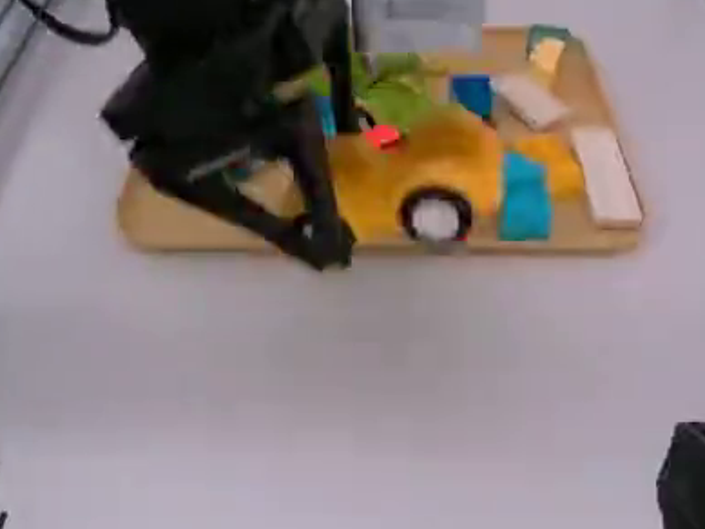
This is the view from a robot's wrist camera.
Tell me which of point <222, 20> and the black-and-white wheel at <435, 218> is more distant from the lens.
The farther one is the black-and-white wheel at <435, 218>.
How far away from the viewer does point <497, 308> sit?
It's about 46.7 centimetres away.
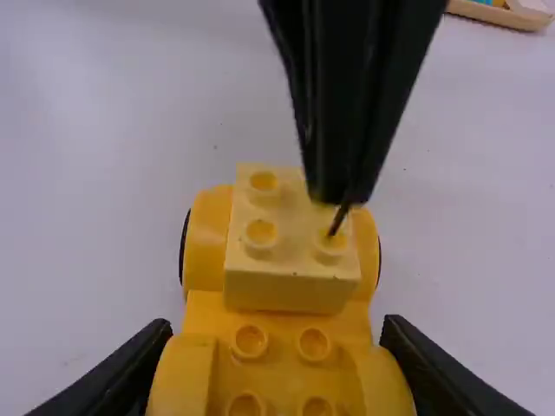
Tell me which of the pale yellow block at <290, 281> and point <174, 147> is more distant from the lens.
The farther one is point <174, 147>.
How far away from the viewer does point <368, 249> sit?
It's about 9.6 centimetres away.
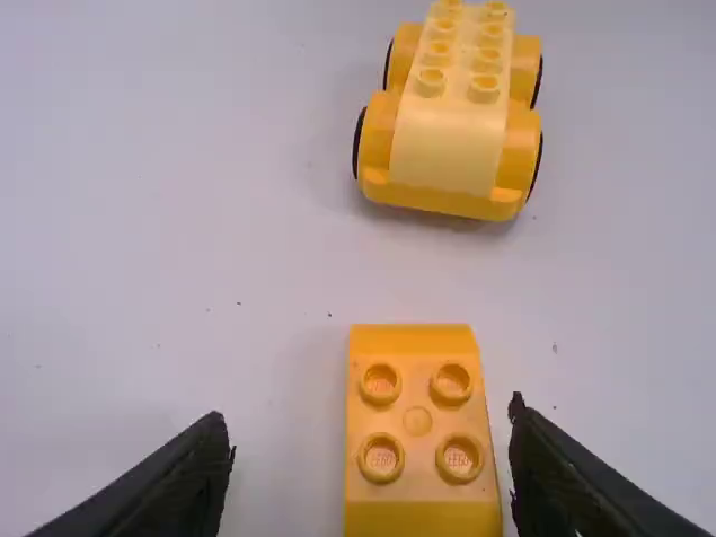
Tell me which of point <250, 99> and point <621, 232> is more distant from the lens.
The farther one is point <250, 99>.
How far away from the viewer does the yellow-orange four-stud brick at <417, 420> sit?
It's about 9.1 centimetres away.
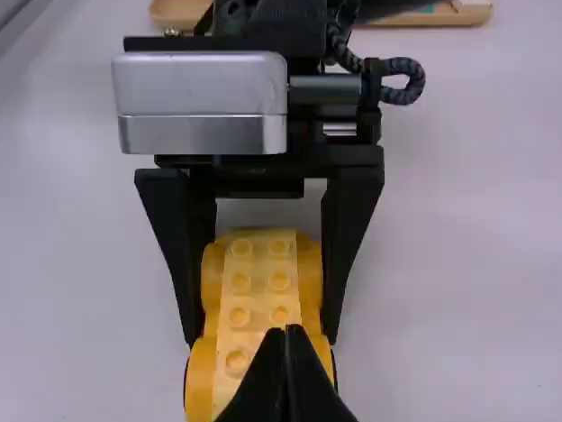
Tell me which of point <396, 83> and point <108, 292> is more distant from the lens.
The farther one is point <396, 83>.
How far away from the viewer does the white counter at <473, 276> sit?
It's about 19.1 centimetres away.
